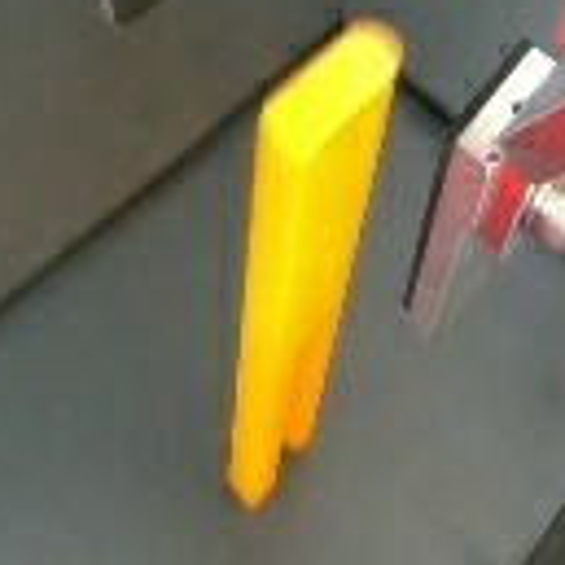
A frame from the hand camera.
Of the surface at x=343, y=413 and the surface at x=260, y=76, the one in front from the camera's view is the surface at x=343, y=413.
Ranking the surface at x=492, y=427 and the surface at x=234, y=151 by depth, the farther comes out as the surface at x=234, y=151.
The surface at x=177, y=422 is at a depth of 11 inches.
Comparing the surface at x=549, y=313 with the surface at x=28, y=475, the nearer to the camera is the surface at x=28, y=475.
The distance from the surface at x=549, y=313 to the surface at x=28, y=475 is 9 inches.
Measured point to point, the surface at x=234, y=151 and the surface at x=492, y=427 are 6 inches apart.
